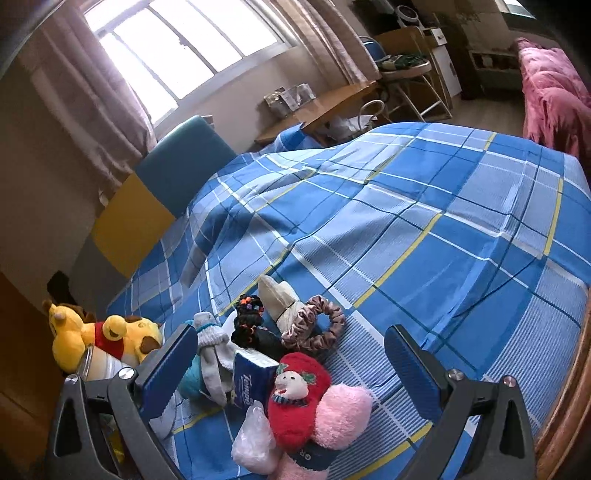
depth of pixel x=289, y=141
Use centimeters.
It's roughly 76.9 centimeters from the lens.

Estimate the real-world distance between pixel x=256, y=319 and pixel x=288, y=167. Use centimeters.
Looks like 47.1 centimeters.

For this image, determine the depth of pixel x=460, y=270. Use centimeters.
18.5 centimeters.

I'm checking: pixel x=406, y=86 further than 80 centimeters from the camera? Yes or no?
yes

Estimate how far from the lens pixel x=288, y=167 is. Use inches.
Roughly 23.6 inches.

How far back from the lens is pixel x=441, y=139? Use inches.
12.6 inches.

